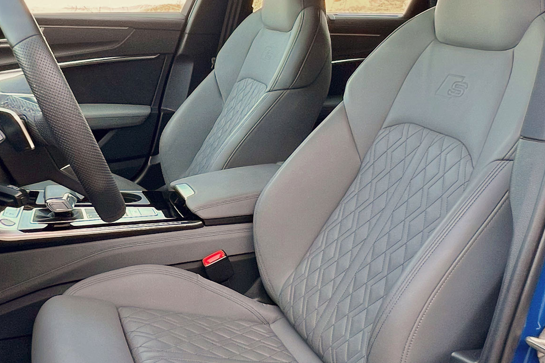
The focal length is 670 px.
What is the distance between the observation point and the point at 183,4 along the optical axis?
9.63 ft

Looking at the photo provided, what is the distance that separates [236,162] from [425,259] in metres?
1.14

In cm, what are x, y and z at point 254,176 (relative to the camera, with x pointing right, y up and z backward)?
(-5, 1, -193)

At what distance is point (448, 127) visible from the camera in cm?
135

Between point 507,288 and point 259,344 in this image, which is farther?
point 259,344

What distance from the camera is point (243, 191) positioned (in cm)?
183

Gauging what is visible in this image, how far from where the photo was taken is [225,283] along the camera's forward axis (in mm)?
1763

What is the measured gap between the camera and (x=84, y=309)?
52.9 inches

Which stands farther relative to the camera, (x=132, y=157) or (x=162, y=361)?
(x=132, y=157)

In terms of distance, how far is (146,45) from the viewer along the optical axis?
2.90 m

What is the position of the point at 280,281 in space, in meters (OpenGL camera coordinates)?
(0.02, -0.23, -1.53)

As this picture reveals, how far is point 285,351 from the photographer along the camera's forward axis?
144cm

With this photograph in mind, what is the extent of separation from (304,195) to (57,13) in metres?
1.71

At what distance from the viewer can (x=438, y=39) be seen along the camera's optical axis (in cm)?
145

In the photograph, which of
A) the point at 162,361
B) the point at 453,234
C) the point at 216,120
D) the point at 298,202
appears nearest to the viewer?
the point at 453,234

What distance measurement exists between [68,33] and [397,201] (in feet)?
6.14

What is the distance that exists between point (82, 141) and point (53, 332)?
40cm

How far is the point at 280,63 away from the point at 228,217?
23.8 inches

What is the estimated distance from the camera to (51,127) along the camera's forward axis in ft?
3.57

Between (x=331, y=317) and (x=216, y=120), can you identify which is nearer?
(x=331, y=317)

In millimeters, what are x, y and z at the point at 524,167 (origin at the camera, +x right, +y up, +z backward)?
(320, 17, -903)

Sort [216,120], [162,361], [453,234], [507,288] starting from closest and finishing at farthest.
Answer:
[507,288], [453,234], [162,361], [216,120]

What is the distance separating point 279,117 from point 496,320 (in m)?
1.34
